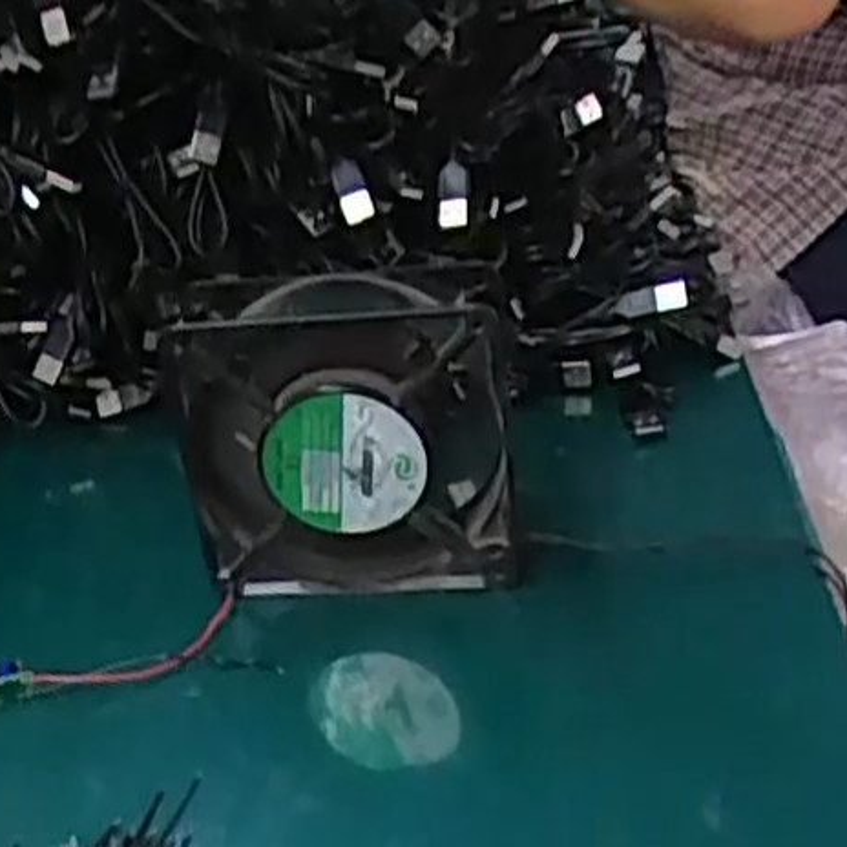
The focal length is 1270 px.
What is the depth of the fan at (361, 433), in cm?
48.2
